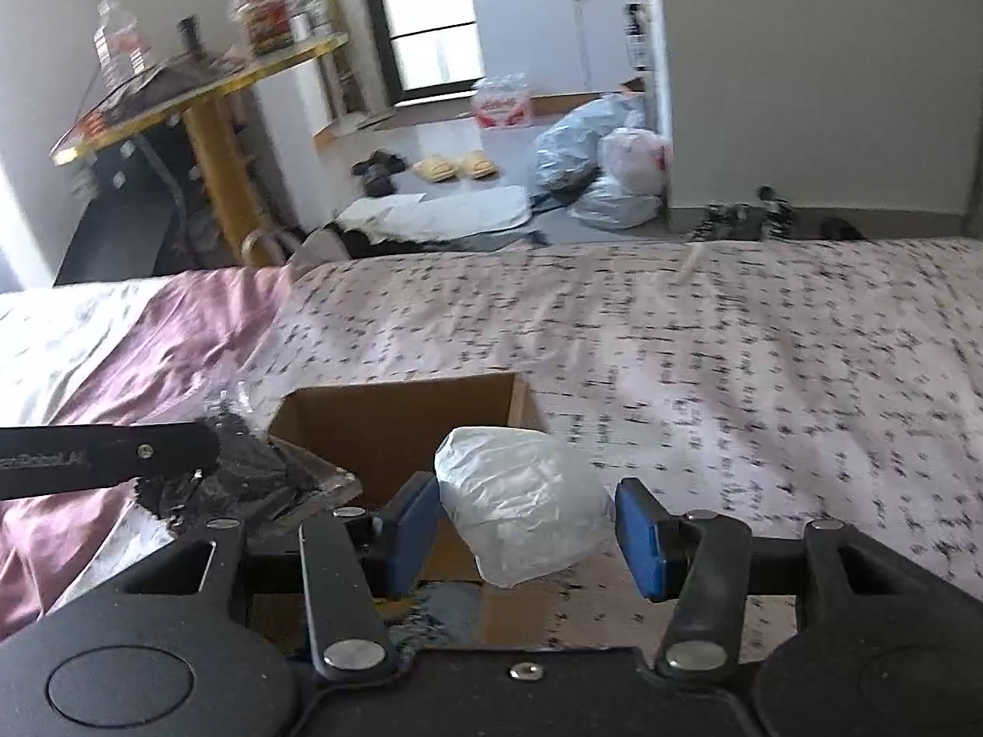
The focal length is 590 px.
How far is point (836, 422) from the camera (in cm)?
38.4
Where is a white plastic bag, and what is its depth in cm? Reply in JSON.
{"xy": [521, 496], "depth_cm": 13.1}
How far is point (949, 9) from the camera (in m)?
1.010
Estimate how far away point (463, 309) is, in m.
0.572
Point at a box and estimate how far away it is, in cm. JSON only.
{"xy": [383, 433], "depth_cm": 35.5}
